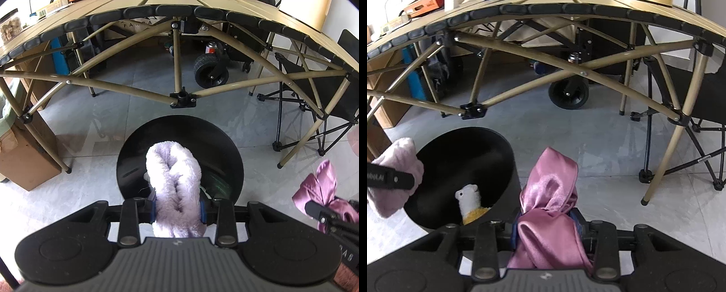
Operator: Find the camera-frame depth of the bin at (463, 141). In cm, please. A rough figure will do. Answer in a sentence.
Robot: The bin at (463, 141) sits 41 cm from the camera.
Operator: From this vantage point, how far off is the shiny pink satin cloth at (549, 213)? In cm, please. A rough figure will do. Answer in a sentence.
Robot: The camera's distance to the shiny pink satin cloth at (549, 213) comes out to 11 cm.
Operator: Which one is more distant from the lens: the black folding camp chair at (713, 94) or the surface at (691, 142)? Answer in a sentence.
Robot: Of the black folding camp chair at (713, 94) and the surface at (691, 142), the camera is farther from the surface at (691, 142).
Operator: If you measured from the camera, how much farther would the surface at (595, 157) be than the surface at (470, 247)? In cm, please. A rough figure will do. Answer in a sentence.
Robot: The camera's distance to the surface at (595, 157) is greater than its distance to the surface at (470, 247) by 59 cm.
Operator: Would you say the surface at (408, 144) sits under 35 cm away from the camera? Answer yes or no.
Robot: yes
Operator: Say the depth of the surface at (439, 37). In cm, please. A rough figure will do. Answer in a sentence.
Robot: Along the camera's viewing axis, the surface at (439, 37) is 26 cm out.
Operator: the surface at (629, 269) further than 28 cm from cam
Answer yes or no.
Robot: yes
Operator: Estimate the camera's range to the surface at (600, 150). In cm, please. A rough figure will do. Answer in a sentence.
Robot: The surface at (600, 150) lies at roughly 69 cm from the camera.
